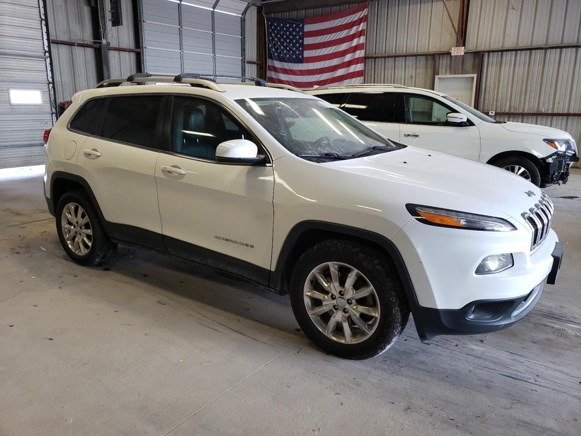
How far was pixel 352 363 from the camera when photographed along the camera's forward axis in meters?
2.73

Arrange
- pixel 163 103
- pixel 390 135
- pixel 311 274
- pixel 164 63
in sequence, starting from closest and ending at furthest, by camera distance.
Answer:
pixel 311 274 → pixel 163 103 → pixel 390 135 → pixel 164 63

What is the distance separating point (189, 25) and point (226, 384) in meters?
13.9

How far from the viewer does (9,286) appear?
384 cm

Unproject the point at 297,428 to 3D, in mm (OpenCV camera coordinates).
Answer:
(36, 1018, 2176)

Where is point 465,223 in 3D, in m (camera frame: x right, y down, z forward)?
(0.88, 0.03, 2.27)

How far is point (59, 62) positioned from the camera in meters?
11.5

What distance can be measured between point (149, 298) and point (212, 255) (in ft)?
2.73

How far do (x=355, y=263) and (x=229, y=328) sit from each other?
114cm

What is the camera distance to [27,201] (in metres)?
7.29

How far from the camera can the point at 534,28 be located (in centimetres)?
1188

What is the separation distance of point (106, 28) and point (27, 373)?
1176 centimetres

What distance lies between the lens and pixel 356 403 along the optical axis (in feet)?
7.75

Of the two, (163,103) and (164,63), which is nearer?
(163,103)

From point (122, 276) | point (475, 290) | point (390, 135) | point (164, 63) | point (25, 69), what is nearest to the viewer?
point (475, 290)

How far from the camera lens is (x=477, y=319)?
7.74 ft

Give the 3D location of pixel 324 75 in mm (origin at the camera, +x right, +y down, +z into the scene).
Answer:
(1137, -4801, 15156)

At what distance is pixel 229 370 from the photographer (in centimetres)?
265

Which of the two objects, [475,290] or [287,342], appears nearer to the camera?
[475,290]

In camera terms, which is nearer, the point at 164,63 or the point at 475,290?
the point at 475,290

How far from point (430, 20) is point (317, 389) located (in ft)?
43.8

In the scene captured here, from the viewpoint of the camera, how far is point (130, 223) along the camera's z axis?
12.1 feet

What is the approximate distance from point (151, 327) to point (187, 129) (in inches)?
56.8
